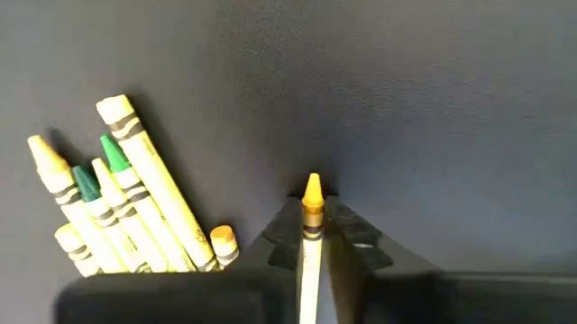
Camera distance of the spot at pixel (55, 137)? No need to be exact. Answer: 10cm
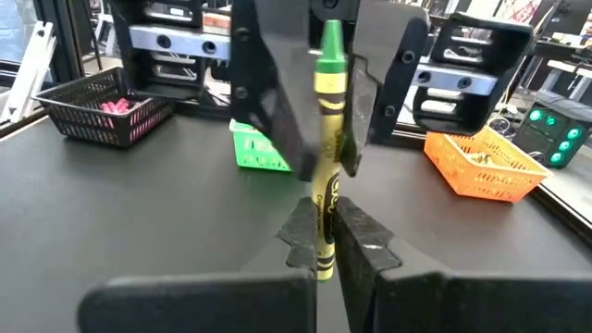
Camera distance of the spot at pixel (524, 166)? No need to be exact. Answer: 41cm
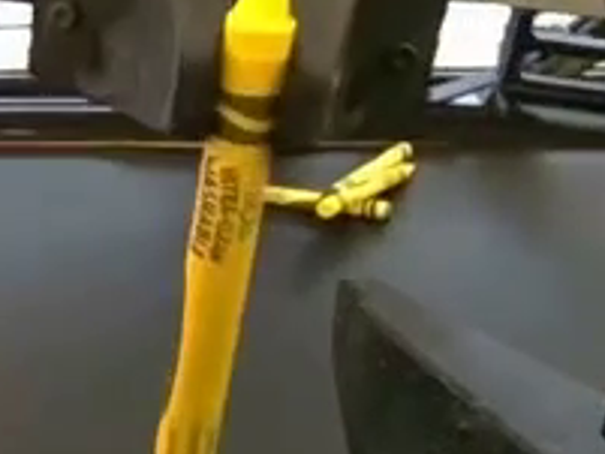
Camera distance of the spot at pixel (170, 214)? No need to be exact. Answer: 48cm
